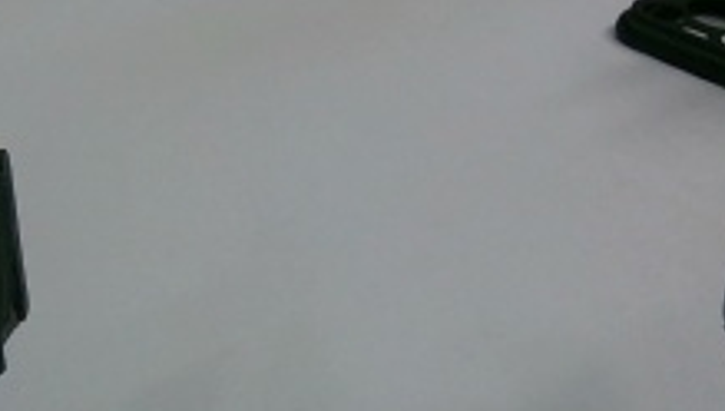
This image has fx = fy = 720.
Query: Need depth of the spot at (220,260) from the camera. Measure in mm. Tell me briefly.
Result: From the viewpoint of this photo, the spot at (220,260) is 222 mm away.
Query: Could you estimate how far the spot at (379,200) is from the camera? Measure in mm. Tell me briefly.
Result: The spot at (379,200) sits 244 mm from the camera.
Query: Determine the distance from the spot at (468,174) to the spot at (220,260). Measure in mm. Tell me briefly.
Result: A string stretched from the spot at (468,174) to the spot at (220,260) would measure 92 mm.
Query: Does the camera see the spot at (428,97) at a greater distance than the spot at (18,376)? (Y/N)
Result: Y
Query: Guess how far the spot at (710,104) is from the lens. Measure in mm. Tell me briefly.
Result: Measured from the camera, the spot at (710,104) is 290 mm away.
